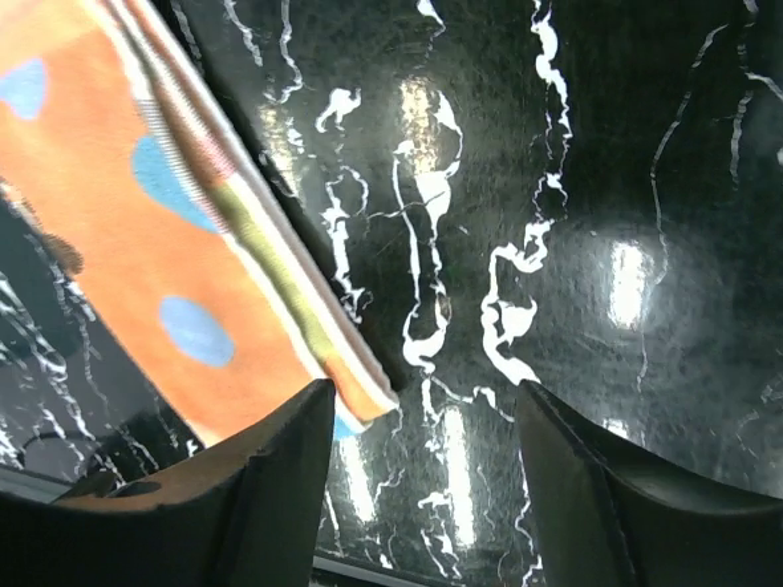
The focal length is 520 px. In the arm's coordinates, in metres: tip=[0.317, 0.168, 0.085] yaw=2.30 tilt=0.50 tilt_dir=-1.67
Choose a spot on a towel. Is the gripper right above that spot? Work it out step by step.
Towel: at (125, 165)
Where the gripper would land: (491, 283)
Gap right in the image ≈ -0.155 m
Gap up in the image ≈ 0.042 m
Image right, in the arm's axes = (cos(yaw), sin(yaw)) = (cos(2.30), sin(2.30)) = (-0.666, 0.746)
Image up, in the arm's axes = (-sin(yaw), cos(yaw)) = (-0.746, -0.666)
Move = gap right × image right + gap up × image up = -0.155 × (-0.666, 0.746) + 0.042 × (-0.746, -0.666) = (0.072, -0.144) m
Goal = tip + move = (0.317, 0.168) + (0.072, -0.144) = (0.389, 0.024) m
Length of the move = √(0.072² + (-0.144)²) = 0.161 m
Lined up (within 0.02 m)? 0.161 ≥ 0.02, so no
